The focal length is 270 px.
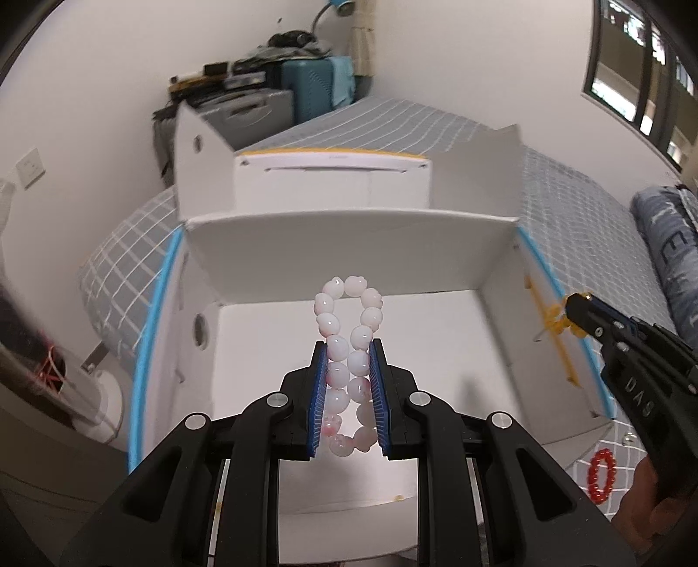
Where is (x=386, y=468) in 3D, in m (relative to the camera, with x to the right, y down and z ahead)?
(0.035, 0.162, 0.197)

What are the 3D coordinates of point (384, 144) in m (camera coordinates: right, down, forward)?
(0.113, -0.430, 0.726)

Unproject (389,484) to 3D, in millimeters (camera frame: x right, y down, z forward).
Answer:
(38, 175, 187)

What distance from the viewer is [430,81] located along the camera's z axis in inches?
35.97

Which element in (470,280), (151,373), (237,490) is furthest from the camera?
(470,280)

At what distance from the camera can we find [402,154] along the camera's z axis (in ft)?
1.428

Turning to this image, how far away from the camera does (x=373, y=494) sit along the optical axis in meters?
0.182

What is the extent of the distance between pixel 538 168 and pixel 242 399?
1167 mm

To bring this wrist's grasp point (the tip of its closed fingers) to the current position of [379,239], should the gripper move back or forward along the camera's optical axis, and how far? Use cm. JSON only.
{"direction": "forward", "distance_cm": 11.2}

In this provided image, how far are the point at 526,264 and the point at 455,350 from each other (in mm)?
123

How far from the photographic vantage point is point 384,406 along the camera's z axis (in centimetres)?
7.5

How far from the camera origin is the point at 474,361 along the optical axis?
10.56 inches

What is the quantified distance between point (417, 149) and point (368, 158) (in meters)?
0.409

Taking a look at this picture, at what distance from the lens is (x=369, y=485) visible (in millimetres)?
187

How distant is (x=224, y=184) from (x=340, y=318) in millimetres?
306

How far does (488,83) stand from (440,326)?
1158 mm

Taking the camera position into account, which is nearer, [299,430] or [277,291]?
[299,430]

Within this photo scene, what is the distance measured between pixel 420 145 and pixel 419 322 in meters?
0.699

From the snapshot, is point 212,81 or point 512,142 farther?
point 212,81

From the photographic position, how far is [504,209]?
26.5cm

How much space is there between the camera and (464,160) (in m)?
0.340

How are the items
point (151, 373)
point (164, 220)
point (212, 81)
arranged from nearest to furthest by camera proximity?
point (151, 373) < point (164, 220) < point (212, 81)

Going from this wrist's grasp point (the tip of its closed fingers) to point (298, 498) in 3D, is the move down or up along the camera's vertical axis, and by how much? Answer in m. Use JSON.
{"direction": "down", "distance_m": 0.148}

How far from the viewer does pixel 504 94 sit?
2.555ft

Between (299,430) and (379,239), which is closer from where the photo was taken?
(299,430)

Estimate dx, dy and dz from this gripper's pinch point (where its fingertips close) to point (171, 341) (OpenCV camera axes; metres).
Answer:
(-0.123, 0.004, 0.026)

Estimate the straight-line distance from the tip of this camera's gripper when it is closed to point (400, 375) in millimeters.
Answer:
44
